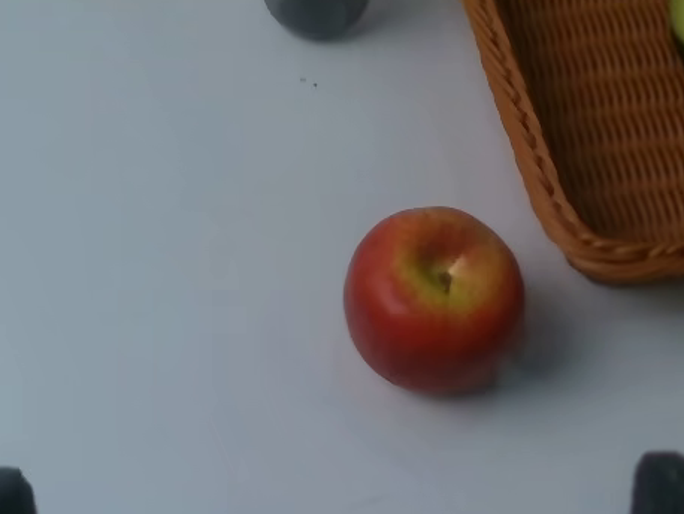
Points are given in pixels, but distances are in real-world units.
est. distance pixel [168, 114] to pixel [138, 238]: 0.082 m.
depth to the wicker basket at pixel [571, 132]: 0.493 m.
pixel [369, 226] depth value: 0.479 m.
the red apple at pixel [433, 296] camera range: 0.383 m.
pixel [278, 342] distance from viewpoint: 0.443 m.
